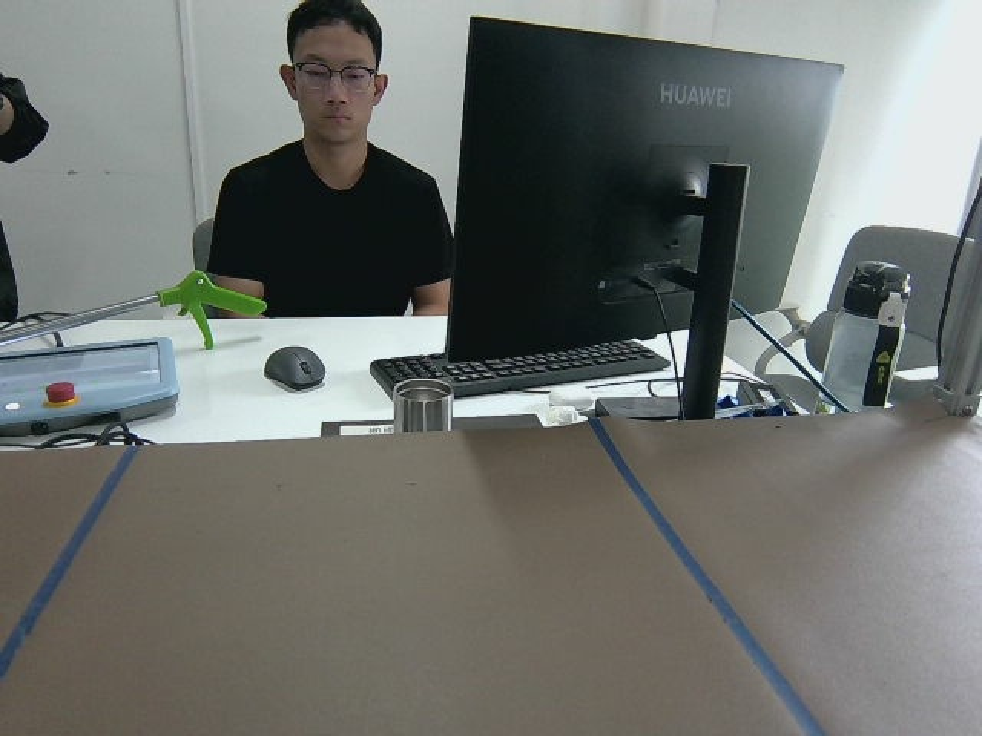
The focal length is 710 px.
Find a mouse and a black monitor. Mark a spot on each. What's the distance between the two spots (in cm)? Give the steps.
Mouse: pixel (295, 367), depth ≈ 98.3 cm
Black monitor: pixel (591, 134), depth ≈ 67.7 cm
Gap across the image ≈ 43.0 cm
Depth gap = 98.3 - 67.7 = 30.6 cm
Straight-line distance = √(gap across the image² + depth gap²) = √(43.0² + 30.6²) = 52.8 cm
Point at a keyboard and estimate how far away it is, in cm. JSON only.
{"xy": [625, 356], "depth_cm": 110.6}
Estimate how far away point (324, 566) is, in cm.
45.1
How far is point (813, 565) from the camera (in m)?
0.474
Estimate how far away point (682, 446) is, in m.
0.629
